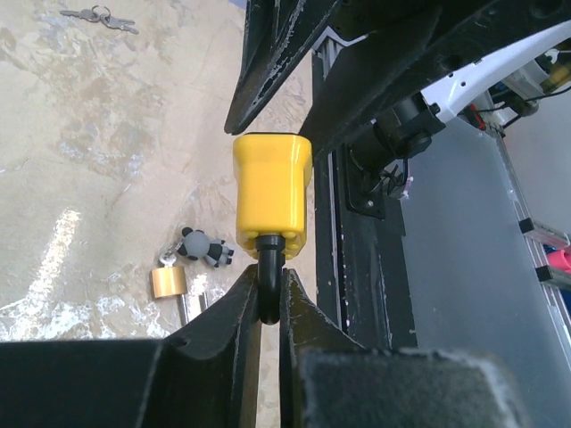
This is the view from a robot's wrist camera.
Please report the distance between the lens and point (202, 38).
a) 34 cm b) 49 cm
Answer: b) 49 cm
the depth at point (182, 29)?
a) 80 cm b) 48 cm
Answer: b) 48 cm
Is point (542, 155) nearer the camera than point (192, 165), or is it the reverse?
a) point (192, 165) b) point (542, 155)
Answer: a) point (192, 165)
